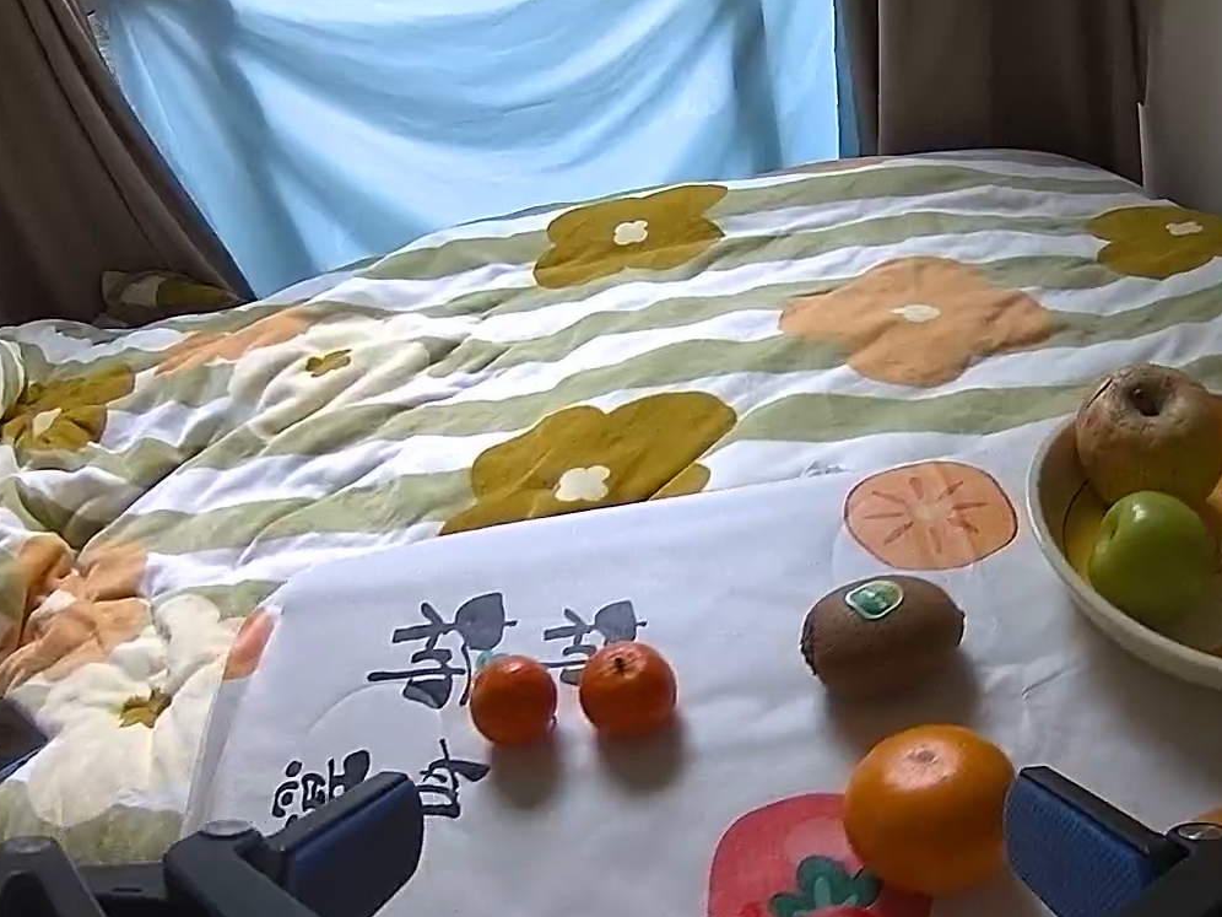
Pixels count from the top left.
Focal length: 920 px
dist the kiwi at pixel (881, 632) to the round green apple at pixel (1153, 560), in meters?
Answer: 0.113 m
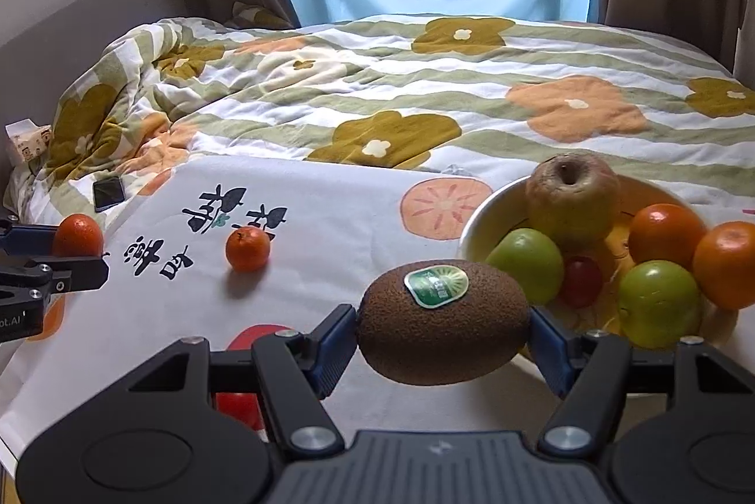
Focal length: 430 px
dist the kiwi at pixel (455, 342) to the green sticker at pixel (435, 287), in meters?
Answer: 0.017 m
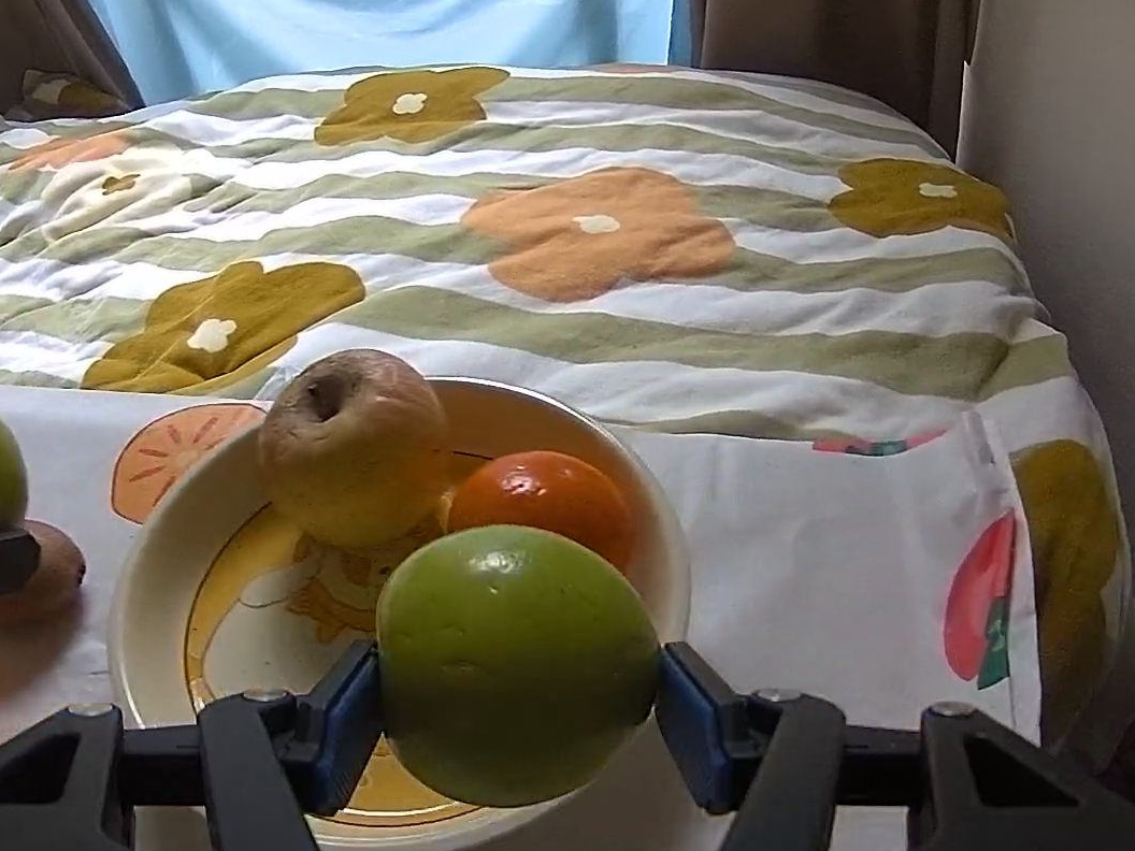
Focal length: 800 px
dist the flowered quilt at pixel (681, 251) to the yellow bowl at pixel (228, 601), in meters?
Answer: 0.630 m
